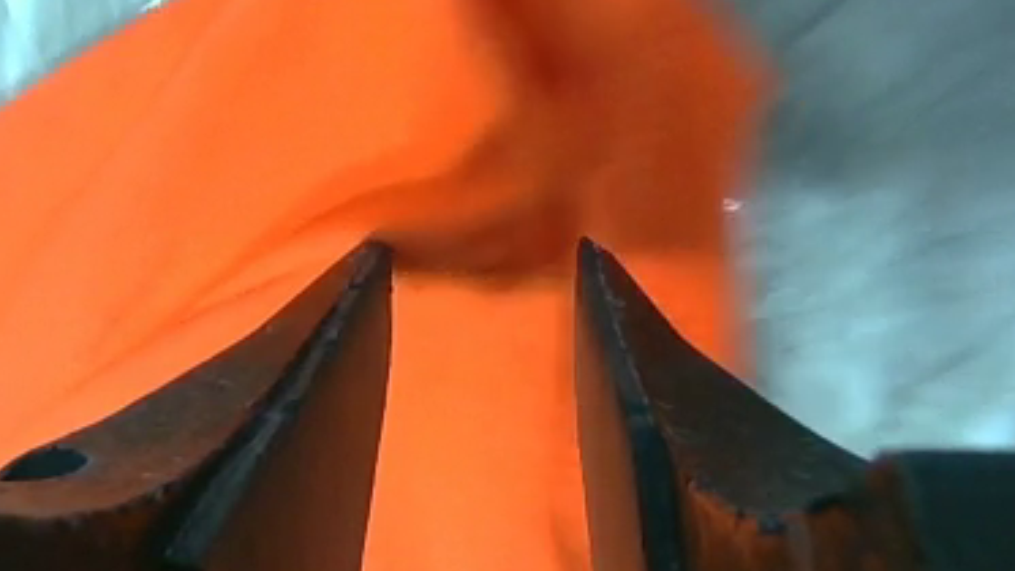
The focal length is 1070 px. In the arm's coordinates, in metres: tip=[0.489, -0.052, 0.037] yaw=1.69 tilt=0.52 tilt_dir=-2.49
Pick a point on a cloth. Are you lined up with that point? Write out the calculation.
Cloth: pixel (480, 63)
Where the gripper would land: (506, 227)
Offset right in the picture ≈ -0.003 m
Offset up in the picture ≈ 0.027 m
Picture right, in the arm's axes = (cos(yaw), sin(yaw)) = (cos(1.69), sin(1.69)) = (-0.119, 0.993)
Picture up, in the arm's axes = (-sin(yaw), cos(yaw)) = (-0.993, -0.119)
Move = offset right × picture right + offset up × picture up = -0.003 × (-0.119, 0.993) + 0.027 × (-0.993, -0.119) = (-0.026, -0.006) m
New position = tip + move = (0.489, -0.052) + (-0.026, -0.006) = (0.463, -0.058) m
Length of the move = √((-0.026)² + (-0.006)²) = 0.027 m
Lined up (within 0.02 m)? 0.027 ≥ 0.02, so no
